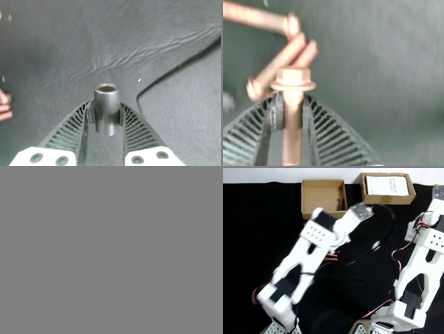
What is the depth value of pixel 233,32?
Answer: 216 millimetres
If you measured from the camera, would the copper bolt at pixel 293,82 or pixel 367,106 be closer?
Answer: The copper bolt at pixel 293,82
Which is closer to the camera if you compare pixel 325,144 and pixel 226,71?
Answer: Pixel 325,144
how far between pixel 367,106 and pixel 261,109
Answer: 147 millimetres
